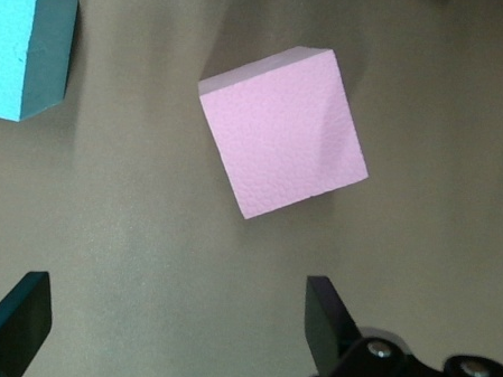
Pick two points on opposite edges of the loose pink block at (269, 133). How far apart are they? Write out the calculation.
True span ≈ 5.9 cm
Edge pixels: (219, 151), (349, 106)
Span in pixels = √((349 - 219)² + (151 - 106)²) = 138 px
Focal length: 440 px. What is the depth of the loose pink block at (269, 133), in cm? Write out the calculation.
Depth = focal length × true span / span in pixels = 440 × 5.9 / 138 = 18.8 cm
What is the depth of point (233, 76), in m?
0.210
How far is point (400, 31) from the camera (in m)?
0.238
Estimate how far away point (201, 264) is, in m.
0.270
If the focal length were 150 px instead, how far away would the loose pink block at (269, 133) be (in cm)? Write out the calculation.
Depth = focal length × true span / span in pixels = 150 × 5.9 / 138 = 6.4 cm
